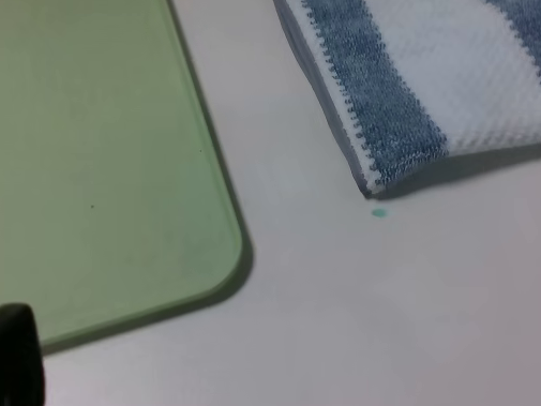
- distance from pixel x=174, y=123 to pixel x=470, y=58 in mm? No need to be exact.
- 217 millimeters
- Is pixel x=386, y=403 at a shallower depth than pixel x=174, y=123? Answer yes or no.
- Yes
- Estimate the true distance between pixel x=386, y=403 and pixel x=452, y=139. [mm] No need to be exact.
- About 172 millimeters apart.
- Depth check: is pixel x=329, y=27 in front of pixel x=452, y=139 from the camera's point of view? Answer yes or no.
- No
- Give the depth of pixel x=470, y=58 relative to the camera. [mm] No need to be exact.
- 463 millimeters from the camera.
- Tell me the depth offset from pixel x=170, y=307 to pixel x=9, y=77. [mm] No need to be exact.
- About 105 millimeters further away.
